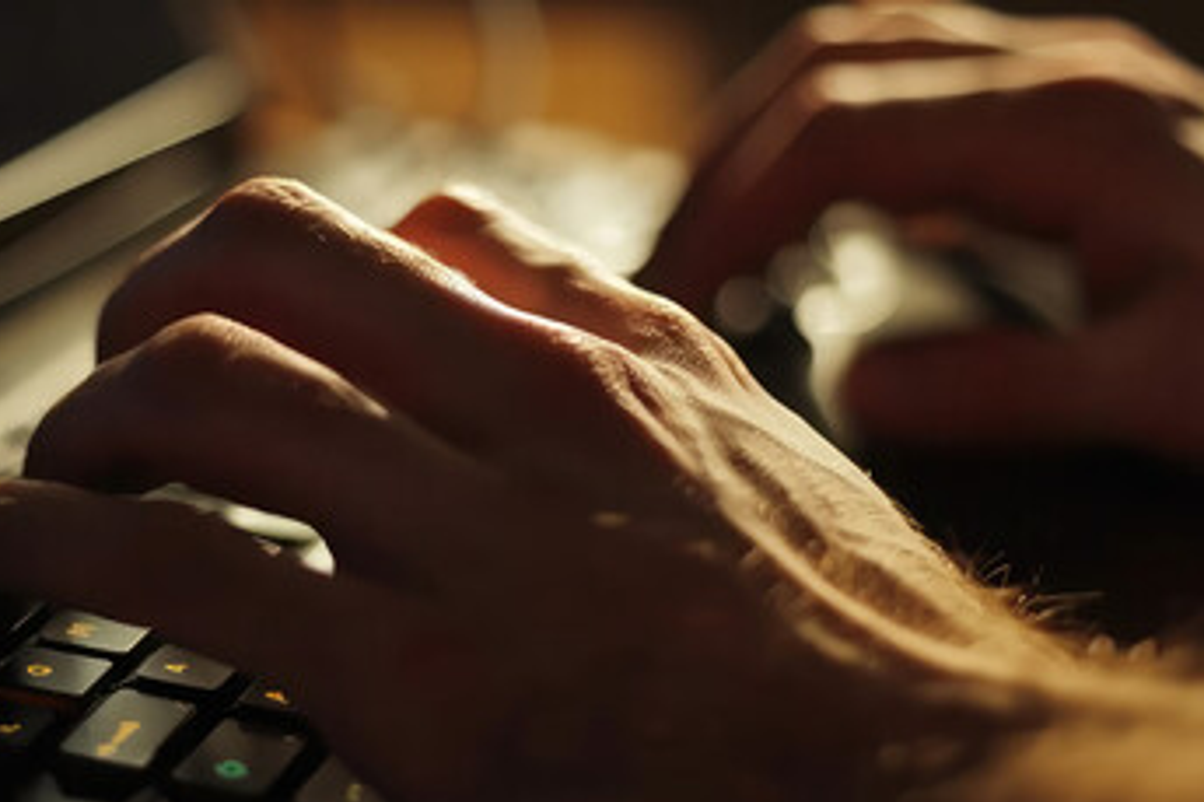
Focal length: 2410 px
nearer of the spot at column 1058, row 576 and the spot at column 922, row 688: the spot at column 922, row 688
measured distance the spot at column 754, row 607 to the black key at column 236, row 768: 6.5 cm
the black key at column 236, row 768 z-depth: 27.8 cm
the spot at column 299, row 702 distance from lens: 28.3 cm
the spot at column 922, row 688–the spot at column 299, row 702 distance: 7.4 cm
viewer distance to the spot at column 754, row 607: 29.1 cm
